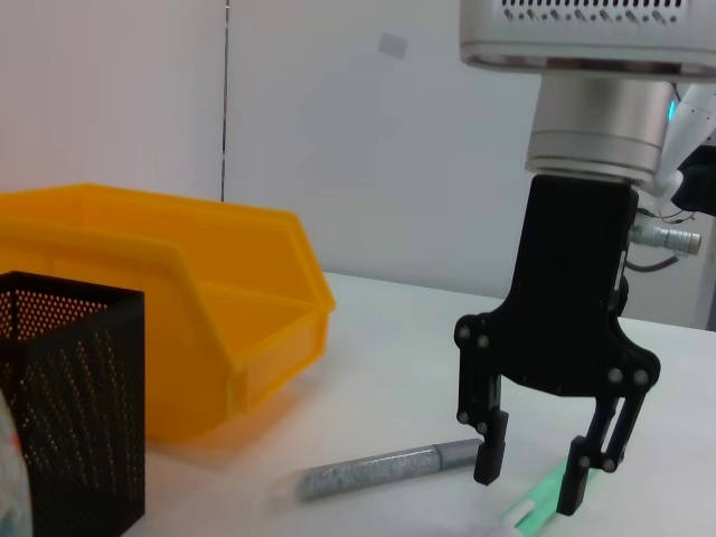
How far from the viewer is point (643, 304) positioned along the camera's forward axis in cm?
222.9

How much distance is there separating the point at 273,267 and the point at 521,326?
0.741ft

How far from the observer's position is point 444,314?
674 millimetres

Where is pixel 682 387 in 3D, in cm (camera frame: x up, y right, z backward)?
(-9.1, 26.0, -53.8)

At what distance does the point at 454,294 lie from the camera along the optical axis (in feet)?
2.465

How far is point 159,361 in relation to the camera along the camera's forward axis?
370 millimetres

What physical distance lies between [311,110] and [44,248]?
469mm

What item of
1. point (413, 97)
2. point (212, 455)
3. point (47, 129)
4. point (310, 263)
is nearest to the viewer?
point (212, 455)

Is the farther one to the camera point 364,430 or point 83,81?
point 83,81

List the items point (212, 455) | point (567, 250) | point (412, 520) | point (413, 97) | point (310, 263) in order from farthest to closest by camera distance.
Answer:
1. point (413, 97)
2. point (310, 263)
3. point (212, 455)
4. point (412, 520)
5. point (567, 250)

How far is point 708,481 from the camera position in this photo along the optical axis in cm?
39.7

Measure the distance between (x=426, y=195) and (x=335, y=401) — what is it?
0.375 meters

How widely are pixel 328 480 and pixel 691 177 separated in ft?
6.138

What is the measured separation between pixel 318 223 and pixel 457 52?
0.250 m

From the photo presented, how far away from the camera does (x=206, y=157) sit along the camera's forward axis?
803 mm

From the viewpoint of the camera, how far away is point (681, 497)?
1.241 feet

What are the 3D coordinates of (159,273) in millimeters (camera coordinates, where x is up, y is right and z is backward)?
(-1, -99, -353)

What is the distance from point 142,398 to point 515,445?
0.231 meters

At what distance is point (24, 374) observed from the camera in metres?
0.236

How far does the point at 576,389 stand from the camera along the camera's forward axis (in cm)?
27.8

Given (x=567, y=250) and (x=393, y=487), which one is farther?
(x=393, y=487)

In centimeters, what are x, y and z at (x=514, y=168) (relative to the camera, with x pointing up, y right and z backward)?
(11.3, 17.9, -75.1)

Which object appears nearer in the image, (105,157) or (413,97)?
(105,157)
